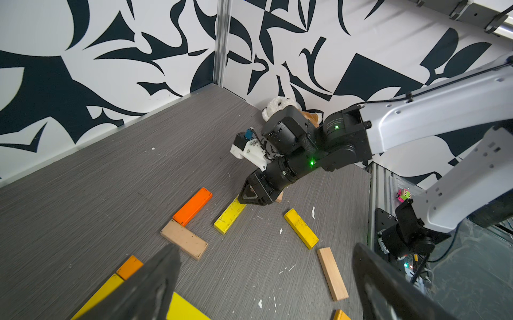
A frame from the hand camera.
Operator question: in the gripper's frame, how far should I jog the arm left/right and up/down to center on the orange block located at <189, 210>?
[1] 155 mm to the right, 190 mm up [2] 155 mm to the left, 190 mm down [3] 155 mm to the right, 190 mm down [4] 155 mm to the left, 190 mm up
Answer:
2
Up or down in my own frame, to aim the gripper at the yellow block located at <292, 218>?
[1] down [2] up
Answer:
1
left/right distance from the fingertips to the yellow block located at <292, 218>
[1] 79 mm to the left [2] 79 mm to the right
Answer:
2
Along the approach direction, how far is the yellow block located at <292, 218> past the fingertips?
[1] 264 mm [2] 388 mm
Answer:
1
